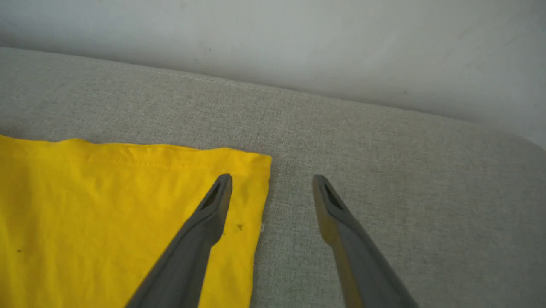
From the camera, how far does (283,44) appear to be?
234 mm

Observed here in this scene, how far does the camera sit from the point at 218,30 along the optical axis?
0.235 m

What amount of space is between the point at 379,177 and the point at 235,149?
13.5cm

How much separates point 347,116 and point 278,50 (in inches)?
4.37

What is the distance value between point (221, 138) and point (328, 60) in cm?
15.4

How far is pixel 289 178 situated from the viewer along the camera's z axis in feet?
0.610

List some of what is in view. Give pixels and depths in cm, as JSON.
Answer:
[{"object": "garment", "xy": [106, 205], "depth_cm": 17.2}]

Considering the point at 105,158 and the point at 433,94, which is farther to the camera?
the point at 433,94

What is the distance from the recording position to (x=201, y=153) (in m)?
0.193

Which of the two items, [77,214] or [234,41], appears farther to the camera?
[234,41]

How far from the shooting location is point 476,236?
0.592 ft

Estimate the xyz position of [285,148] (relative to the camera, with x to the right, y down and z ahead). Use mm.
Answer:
(13, -3, 197)

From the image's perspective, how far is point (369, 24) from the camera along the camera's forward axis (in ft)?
0.652

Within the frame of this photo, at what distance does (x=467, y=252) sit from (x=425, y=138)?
0.111 m

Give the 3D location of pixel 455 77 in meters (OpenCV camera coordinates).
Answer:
(0.209, -0.085, 0.230)

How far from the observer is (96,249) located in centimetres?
15.7

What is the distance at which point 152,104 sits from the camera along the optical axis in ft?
0.693
